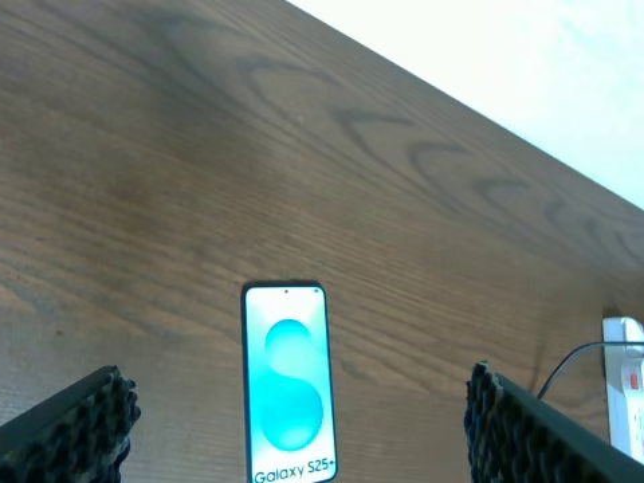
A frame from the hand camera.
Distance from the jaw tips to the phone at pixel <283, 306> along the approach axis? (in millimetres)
228
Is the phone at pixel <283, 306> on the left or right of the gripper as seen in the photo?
left
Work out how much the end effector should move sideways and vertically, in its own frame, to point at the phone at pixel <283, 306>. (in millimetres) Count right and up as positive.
-17, -133
